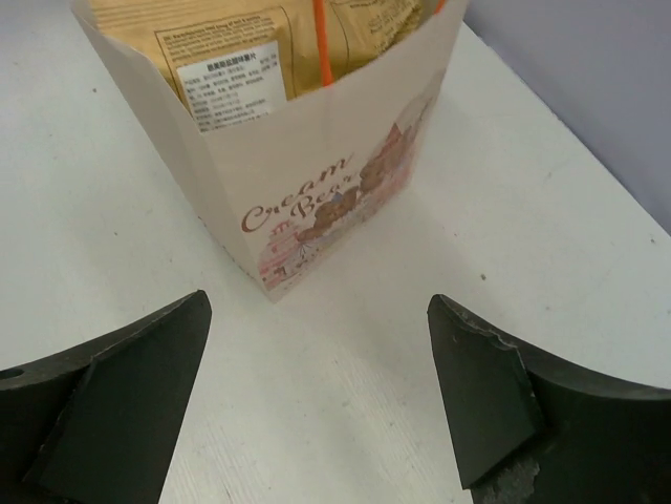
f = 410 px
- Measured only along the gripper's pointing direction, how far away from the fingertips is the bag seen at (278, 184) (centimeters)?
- 10.4 cm
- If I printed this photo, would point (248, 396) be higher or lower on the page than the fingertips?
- Lower
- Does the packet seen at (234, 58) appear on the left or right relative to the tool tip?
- Left
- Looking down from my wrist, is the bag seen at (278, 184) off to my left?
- Yes
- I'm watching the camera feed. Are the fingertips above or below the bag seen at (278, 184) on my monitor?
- Below
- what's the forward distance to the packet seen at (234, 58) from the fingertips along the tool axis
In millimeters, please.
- 146 mm
